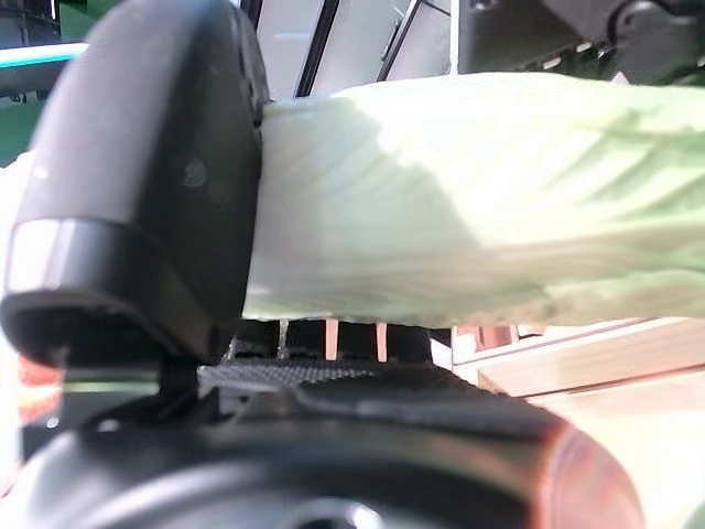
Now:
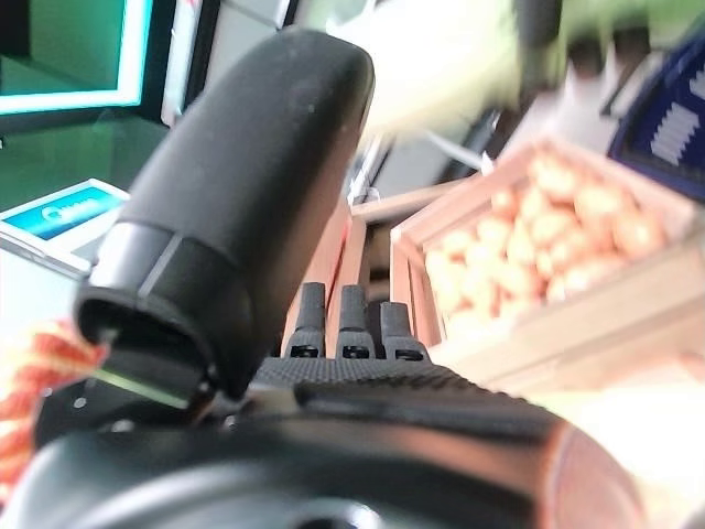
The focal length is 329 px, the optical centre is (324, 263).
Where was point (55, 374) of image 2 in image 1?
hidden
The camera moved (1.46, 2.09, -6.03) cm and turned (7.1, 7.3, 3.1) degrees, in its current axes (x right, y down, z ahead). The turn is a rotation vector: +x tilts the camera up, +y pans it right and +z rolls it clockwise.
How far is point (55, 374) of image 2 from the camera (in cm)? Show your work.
Match in image 1: hidden, so can't triangulate
Depth ~ 35.1 cm
